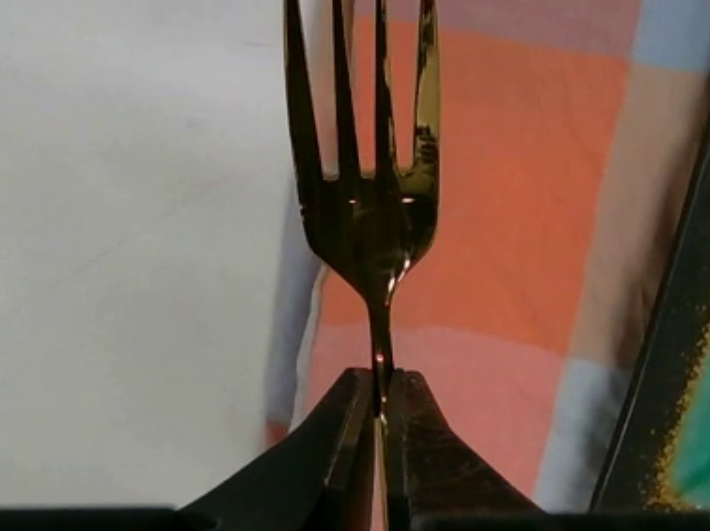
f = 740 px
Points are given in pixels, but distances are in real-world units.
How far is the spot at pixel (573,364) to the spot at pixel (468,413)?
4.3 centimetres.

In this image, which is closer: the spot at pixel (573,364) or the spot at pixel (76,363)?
The spot at pixel (573,364).

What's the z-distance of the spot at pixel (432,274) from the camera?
25.7 centimetres.

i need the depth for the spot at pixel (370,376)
14.1 centimetres.

